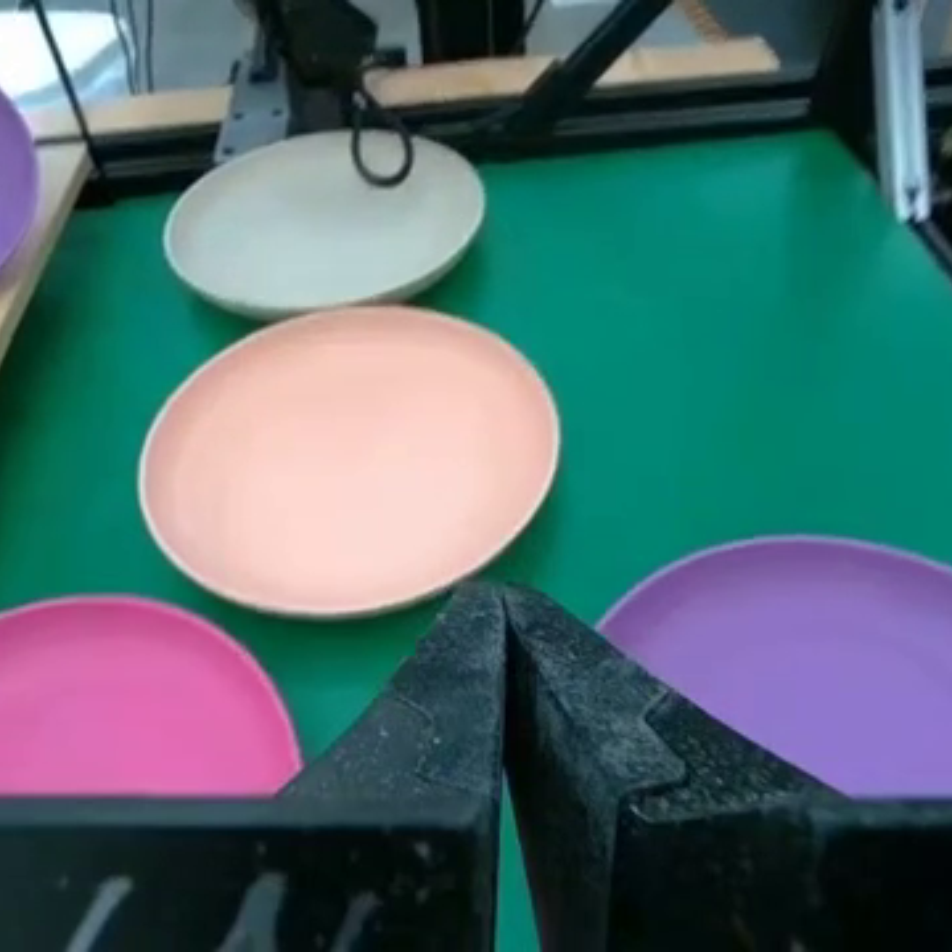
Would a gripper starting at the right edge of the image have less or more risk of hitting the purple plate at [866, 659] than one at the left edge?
more
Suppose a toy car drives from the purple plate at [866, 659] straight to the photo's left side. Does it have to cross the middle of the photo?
yes
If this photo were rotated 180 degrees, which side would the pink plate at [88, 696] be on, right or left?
right
